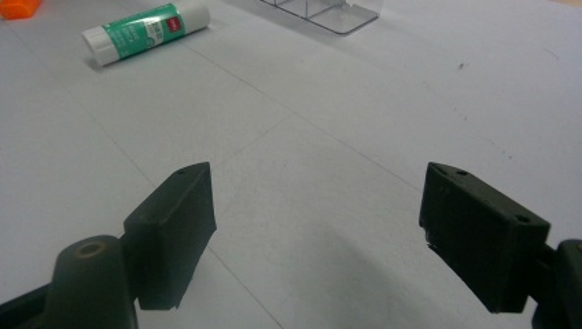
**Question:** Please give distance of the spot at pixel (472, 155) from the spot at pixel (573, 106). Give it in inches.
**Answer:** approx 3.7 in

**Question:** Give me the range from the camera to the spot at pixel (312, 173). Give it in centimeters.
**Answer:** It's 16.2 cm away.

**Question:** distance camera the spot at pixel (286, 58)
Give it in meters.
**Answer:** About 0.233 m.

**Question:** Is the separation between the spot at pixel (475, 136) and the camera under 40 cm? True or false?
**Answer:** True.

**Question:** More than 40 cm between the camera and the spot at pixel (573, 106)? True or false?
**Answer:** False.

